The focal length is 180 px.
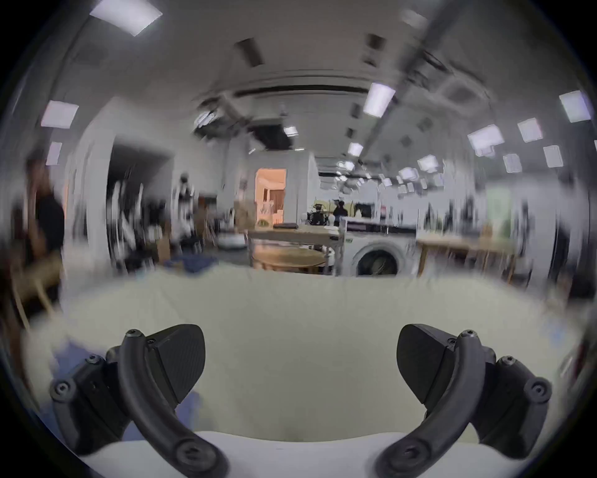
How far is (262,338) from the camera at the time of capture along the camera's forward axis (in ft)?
1.319

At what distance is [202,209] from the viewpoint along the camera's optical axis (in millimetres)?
4512

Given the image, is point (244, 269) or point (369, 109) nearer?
point (244, 269)

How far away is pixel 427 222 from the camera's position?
17.395ft

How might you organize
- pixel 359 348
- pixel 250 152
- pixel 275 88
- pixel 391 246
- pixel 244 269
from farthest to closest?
1. pixel 250 152
2. pixel 275 88
3. pixel 391 246
4. pixel 244 269
5. pixel 359 348

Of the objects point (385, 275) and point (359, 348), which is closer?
point (359, 348)

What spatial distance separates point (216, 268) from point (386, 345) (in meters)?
0.855

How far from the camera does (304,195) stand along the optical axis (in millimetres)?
6122

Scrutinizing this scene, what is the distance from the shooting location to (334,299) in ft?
2.070

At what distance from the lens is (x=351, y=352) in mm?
351

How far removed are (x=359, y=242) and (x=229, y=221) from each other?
3097 mm

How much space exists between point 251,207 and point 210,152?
16.801 feet

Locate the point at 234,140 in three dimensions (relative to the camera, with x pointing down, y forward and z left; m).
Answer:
(-3.461, 5.339, 2.258)

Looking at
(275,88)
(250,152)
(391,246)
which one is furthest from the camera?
(250,152)

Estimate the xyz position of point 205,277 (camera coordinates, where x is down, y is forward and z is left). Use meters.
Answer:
(0.177, 0.745, 0.437)

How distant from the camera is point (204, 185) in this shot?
494.0cm

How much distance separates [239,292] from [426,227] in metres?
6.835

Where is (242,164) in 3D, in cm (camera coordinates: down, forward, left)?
(-264.6, 571.7, 200.4)

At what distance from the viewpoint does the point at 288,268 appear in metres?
1.462

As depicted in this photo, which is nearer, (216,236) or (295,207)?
(216,236)

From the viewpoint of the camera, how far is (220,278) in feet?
2.497

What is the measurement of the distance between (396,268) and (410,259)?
0.136m

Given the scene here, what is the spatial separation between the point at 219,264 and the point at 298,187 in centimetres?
550.3
